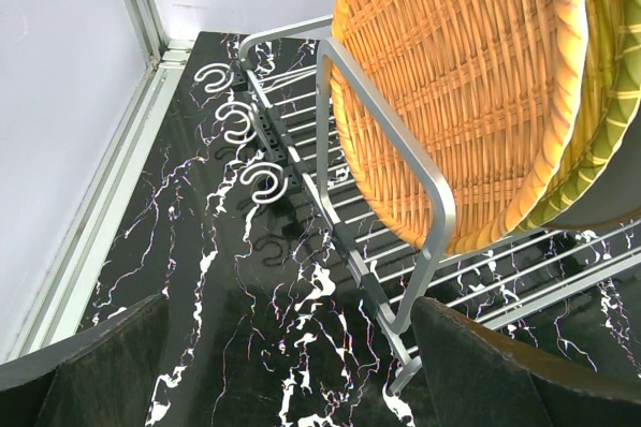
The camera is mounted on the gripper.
Determine if the rack at <379, 261> is positioned left of the end effector.
Options: No | Yes

No

How far does the arm still need to advance before the fingertips are even with the rack at <379, 261>?
Options: 140 mm | 205 mm

205 mm

